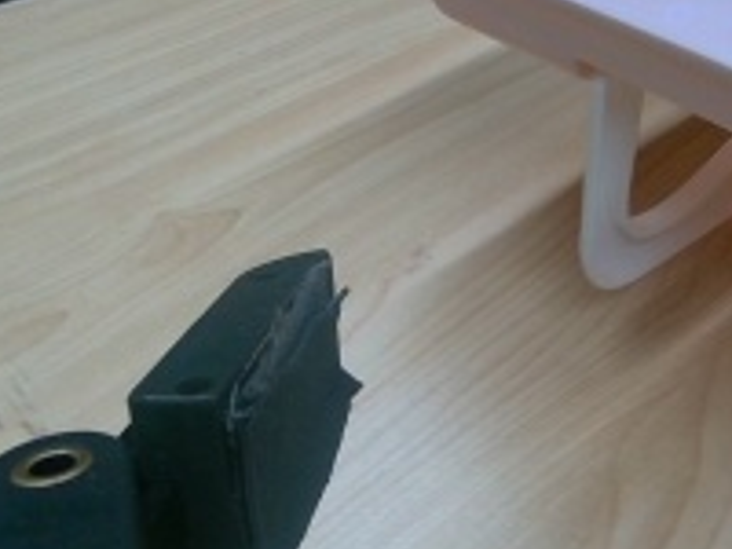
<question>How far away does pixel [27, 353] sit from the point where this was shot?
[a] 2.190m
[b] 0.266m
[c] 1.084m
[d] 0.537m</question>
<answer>[b] 0.266m</answer>
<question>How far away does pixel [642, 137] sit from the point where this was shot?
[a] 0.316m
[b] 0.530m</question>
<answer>[a] 0.316m</answer>
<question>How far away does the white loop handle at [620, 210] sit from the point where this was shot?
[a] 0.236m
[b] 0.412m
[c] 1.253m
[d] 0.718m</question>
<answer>[a] 0.236m</answer>
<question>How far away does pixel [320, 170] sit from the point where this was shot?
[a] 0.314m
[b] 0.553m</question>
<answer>[a] 0.314m</answer>
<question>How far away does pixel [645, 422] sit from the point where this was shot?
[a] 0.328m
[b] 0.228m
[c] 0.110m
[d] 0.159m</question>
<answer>[b] 0.228m</answer>
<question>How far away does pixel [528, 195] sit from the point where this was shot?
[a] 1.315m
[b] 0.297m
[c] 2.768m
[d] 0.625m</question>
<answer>[b] 0.297m</answer>
